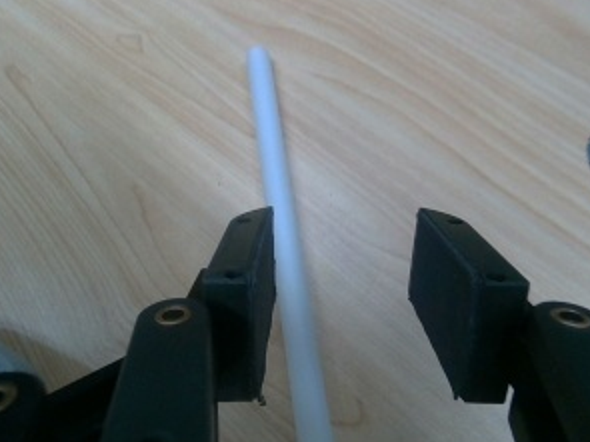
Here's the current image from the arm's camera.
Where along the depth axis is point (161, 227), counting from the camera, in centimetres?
19.2 cm
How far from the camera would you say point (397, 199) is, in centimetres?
19.0 cm
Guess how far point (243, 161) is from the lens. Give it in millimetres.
205 mm
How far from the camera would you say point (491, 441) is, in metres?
0.147 m
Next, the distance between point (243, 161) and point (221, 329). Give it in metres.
0.136 m
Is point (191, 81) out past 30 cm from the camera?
Nope
